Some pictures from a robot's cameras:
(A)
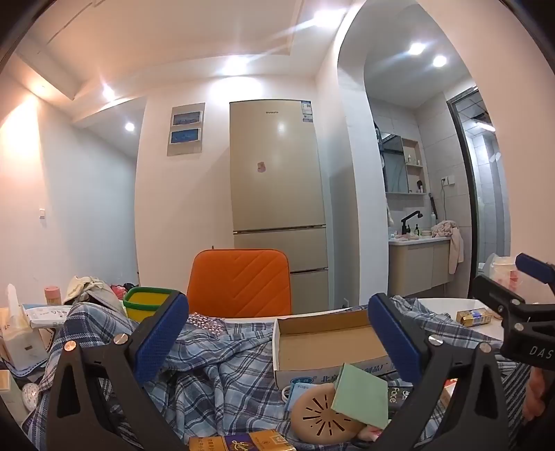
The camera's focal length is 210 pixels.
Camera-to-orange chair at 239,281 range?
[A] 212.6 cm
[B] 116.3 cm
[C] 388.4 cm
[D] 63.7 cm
D
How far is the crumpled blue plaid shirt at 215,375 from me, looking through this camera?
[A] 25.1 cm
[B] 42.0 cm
A
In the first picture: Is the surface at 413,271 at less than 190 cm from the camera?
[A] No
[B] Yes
B
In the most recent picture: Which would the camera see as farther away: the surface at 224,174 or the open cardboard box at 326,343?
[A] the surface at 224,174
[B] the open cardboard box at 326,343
A
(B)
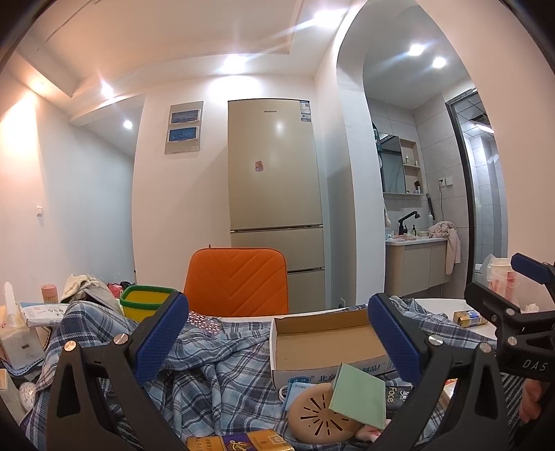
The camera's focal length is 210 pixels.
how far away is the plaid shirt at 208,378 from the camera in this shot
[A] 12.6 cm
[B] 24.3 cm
B
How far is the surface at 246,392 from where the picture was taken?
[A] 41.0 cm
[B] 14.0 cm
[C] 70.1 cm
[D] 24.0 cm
D
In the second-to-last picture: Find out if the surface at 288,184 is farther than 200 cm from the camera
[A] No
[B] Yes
A
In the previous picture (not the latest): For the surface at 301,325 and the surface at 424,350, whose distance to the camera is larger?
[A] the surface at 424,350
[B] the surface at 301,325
B
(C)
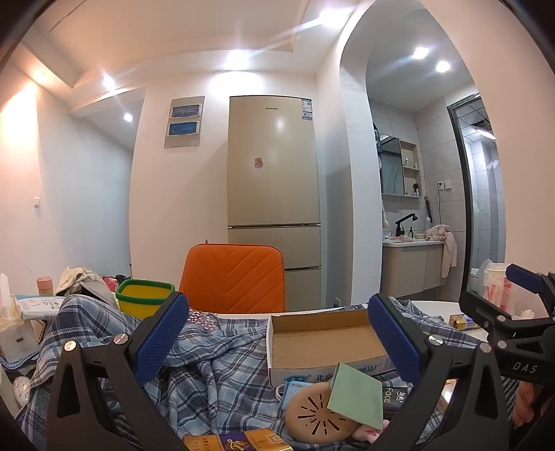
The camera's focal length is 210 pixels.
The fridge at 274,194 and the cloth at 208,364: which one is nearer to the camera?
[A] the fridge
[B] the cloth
B
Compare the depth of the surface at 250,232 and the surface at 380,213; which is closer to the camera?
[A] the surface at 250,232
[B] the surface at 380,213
A
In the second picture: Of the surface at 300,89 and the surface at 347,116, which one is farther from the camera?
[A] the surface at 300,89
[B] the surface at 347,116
A
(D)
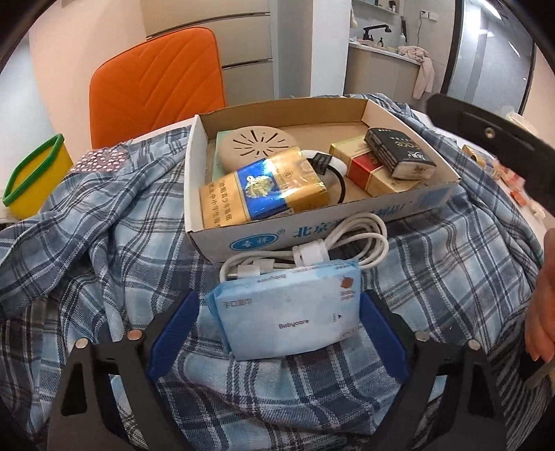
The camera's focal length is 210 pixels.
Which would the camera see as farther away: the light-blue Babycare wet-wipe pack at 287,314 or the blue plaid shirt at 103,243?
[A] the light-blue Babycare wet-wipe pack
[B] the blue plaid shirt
B
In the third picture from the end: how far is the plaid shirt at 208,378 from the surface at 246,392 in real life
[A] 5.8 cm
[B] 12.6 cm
A
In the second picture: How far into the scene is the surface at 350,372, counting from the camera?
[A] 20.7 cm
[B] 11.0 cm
A
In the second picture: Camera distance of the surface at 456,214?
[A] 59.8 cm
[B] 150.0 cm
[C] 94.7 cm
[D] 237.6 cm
B
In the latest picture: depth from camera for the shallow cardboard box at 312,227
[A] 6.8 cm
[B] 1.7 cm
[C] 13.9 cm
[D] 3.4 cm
C
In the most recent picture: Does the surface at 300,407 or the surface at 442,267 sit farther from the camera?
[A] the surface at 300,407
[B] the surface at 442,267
B
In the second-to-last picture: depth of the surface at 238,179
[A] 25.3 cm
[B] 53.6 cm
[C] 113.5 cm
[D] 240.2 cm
C
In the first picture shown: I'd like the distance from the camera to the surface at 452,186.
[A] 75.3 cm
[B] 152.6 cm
B
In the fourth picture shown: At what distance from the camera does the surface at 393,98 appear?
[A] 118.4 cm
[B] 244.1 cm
A
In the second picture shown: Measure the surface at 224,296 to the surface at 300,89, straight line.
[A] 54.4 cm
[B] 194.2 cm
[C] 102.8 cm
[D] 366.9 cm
B
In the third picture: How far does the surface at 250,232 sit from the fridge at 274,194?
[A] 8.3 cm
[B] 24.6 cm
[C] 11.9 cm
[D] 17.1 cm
B
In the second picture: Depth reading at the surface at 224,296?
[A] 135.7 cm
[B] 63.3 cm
B
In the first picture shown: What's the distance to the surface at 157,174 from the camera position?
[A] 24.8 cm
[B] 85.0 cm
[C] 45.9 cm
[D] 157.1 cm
D
